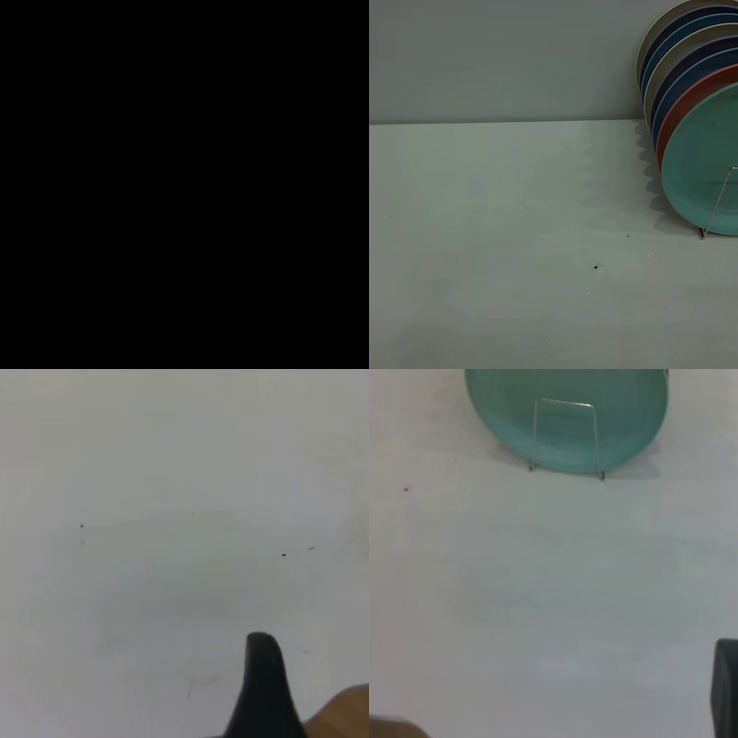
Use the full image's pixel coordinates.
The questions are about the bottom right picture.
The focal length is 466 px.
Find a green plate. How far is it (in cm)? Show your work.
Location: (506, 400)
Edges: (486, 424), (661, 424)
Span in the image = 661 - 486 = 175 px
True span: about 19.9 cm
Distance = focal length * true span / span in the image = 466 * 19.9 / 175 = 53.0 cm
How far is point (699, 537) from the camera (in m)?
0.515
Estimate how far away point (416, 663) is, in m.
0.427
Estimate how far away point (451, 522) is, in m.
0.508
